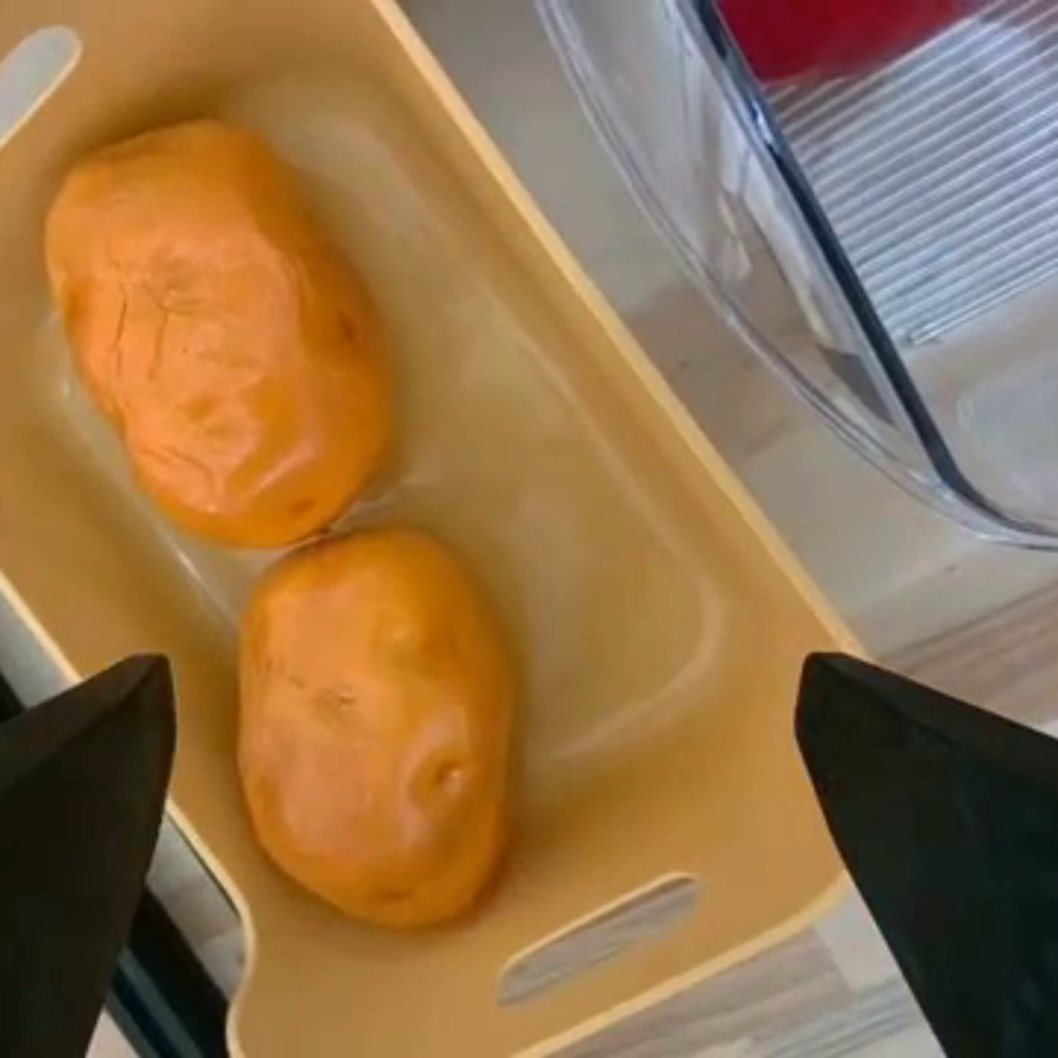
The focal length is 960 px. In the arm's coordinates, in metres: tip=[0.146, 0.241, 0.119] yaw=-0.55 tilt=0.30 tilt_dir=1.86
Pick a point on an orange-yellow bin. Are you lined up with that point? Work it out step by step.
Orange-yellow bin: pixel (686, 559)
Spot straight below the gripper: (563, 542)
Gap right in the image ≈ 0.028 m
Gap up in the image ≈ -0.002 m
Image right, in the arm's axes = (cos(yaw), sin(yaw)) = (cos(-0.55), sin(-0.55)) = (0.853, -0.523)
Image up, in the arm's axes = (-sin(yaw), cos(yaw)) = (0.523, 0.853)
Move = gap right * image right + gap up * image up = 0.028 * (0.853, -0.523) + (-0.002) * (0.523, 0.853) = (0.023, -0.016) m
Target = tip + move = (0.146, 0.241) + (0.023, -0.016) = (0.169, 0.225) m
Length of the move = sqrt(0.023^2 + (-0.016)^2) = 0.028 m
Lined up (within 0.02 m)? 0.028 >= 0.02, so no
